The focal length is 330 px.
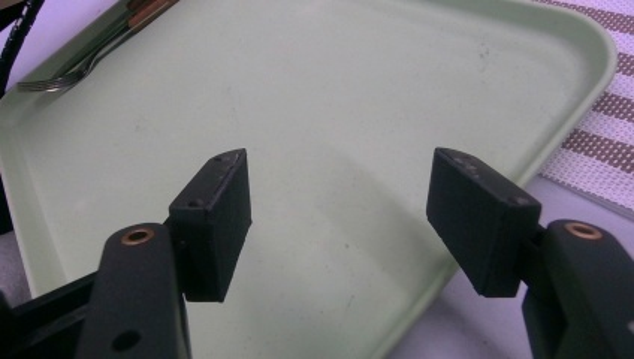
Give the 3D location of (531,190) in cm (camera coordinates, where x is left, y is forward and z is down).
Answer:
(-8.3, 12.5, 0.4)

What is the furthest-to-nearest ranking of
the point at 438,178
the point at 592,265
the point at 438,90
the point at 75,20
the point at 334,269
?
the point at 75,20
the point at 438,90
the point at 334,269
the point at 438,178
the point at 592,265

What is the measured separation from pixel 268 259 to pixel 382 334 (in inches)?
2.23

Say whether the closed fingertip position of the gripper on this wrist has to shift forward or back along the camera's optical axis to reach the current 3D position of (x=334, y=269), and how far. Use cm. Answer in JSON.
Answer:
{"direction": "forward", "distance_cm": 2.0}

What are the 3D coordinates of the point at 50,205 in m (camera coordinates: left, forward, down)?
(0.177, 0.214, 0.018)

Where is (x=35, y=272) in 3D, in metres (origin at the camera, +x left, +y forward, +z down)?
(0.150, 0.173, 0.050)

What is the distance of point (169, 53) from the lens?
25.9 centimetres

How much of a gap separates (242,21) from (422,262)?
218 millimetres

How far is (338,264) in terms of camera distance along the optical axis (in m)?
0.13

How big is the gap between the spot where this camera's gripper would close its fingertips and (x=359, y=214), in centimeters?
3.1

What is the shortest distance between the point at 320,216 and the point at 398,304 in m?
0.05

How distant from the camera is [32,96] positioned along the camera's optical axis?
29.7cm

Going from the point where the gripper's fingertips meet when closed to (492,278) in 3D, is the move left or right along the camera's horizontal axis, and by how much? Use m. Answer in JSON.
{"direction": "right", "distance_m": 0.033}

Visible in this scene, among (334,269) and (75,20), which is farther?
(75,20)

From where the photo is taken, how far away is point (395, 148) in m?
0.15

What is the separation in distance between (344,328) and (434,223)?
2.00 inches

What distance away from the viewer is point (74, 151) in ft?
0.77

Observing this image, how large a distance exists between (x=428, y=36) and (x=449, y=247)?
5.17 inches

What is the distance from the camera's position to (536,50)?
0.15 metres

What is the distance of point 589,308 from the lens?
0.169 ft

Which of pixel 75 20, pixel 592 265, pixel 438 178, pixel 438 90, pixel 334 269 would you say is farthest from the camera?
pixel 75 20

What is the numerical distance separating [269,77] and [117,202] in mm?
120

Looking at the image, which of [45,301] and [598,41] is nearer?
[45,301]

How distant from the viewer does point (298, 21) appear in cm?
22.2

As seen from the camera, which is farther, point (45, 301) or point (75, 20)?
point (75, 20)

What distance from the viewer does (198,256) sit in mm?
75

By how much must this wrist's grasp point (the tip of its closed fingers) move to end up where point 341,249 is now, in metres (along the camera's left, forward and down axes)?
(-0.002, 0.023, 0.023)
